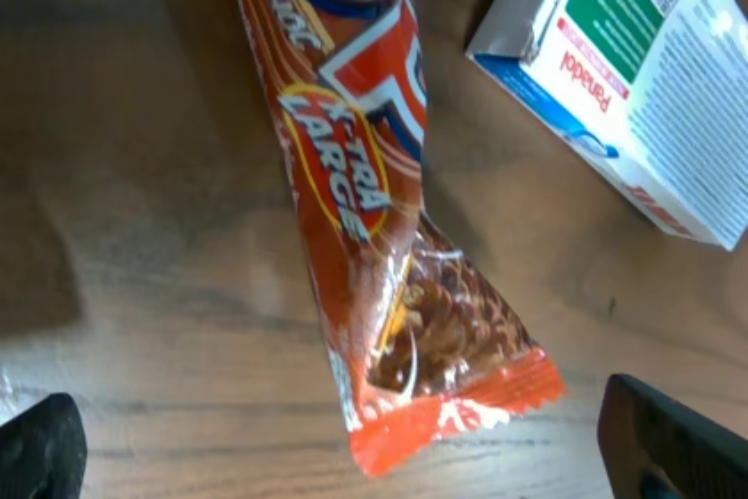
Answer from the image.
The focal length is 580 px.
1. Give the fingertip-relative position of the box at pixel (617,43), gripper frame.
A. 69 millimeters to the right; 54 millimeters down; 73 millimeters forward
B. 69 millimeters to the right; 54 millimeters up; 73 millimeters forward
C. 69 millimeters to the left; 54 millimeters down; 73 millimeters forward
D. 69 millimeters to the left; 54 millimeters up; 73 millimeters forward
B.
2. left or right of the jaws: the packet at pixel (444,369)
A. left
B. right
B.
3. Along the line the hand is pointing, how far ahead of the fingertips does the packet at pixel (444,369) lie?
A. 56 millimeters
B. 30 millimeters
B.
